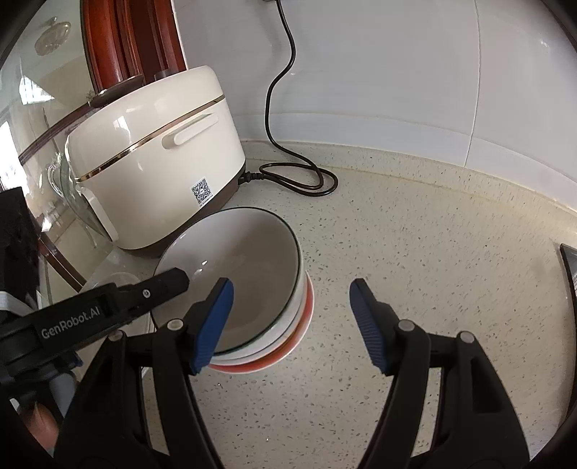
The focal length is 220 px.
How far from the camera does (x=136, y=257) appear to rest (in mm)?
287

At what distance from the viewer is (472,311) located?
0.514 feet

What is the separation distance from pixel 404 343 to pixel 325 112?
13.94 inches

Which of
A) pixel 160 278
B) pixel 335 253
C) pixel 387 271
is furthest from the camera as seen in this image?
pixel 335 253

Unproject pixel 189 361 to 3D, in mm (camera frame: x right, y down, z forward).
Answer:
(-35, 46, 61)

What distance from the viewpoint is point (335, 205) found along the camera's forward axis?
0.304 m

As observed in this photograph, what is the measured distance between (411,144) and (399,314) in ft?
0.848

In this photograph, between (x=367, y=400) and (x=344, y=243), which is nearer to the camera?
(x=367, y=400)

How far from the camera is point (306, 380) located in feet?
0.501

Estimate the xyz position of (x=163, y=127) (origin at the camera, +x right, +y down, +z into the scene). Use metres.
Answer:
(-0.142, -0.113, 0.201)

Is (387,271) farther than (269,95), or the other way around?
(269,95)

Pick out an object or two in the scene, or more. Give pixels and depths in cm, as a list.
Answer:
- white tiled wall [397,72]: 23.1 cm

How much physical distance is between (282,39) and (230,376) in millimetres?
452

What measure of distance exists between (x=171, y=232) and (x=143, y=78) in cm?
23.6

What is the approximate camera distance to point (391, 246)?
0.778ft

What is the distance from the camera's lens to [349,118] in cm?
31.9

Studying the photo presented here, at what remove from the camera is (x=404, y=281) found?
0.665ft

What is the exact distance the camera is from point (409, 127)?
27.9cm
